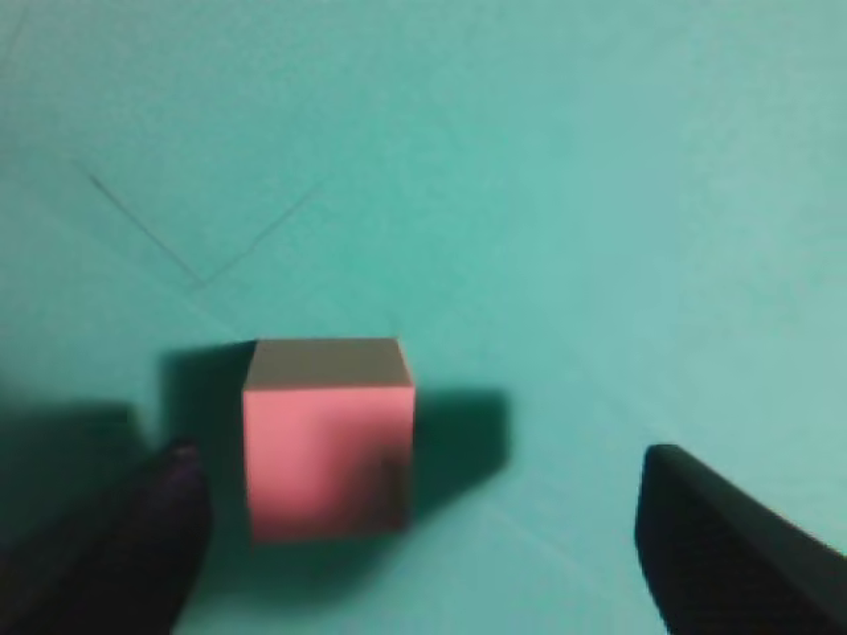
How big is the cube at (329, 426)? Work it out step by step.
Physical span ~ 4.1 cm
Edges: (329, 339), (329, 537)
Span in pixels = 537 - 339 = 198 px
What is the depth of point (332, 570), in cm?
16.3
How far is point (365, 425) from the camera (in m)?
0.122
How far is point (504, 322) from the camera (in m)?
0.151
